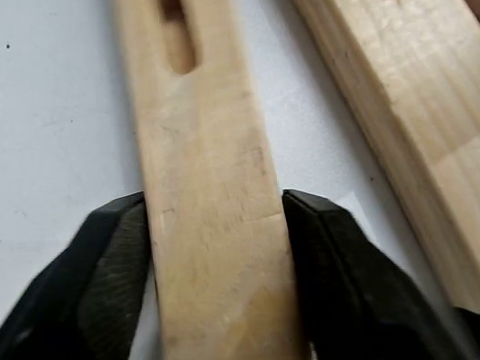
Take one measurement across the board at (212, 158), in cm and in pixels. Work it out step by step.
Real span: about 3.8 cm
Endpoints: (142, 170), (268, 150)
Apparent span = sqrt((268 - 142)^2 + (170 - 150)^2) = 128 px
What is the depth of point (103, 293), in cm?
6.0
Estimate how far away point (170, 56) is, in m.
0.090
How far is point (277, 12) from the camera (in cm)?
11.3
